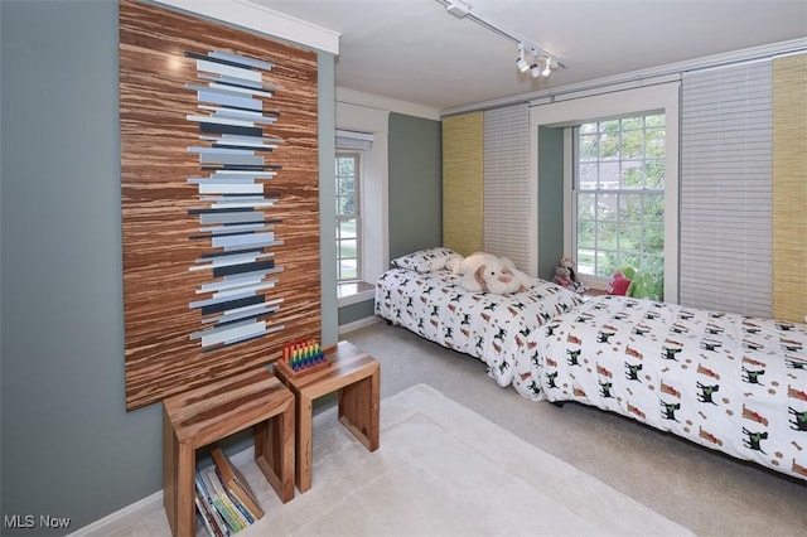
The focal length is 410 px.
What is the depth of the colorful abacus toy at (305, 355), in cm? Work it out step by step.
Opposite edges: (274, 366), (324, 350)
Actual size ≈ 27.2 cm
Size in pixels = √((324 − 274)² + (366 − 350)²) = 52 px
Depth = focal length × actual size / size in pixels = 410 × 27.2 / 52 = 214.5 cm
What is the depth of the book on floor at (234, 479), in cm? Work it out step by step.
Opposite edges: (210, 453), (262, 516)
Actual size ≈ 36.8 cm
Size in pixels = √((262 − 210)² + (516 − 453)²) = 82 px
Depth = focal length × actual size / size in pixels = 410 × 36.8 / 82 = 184.0 cm
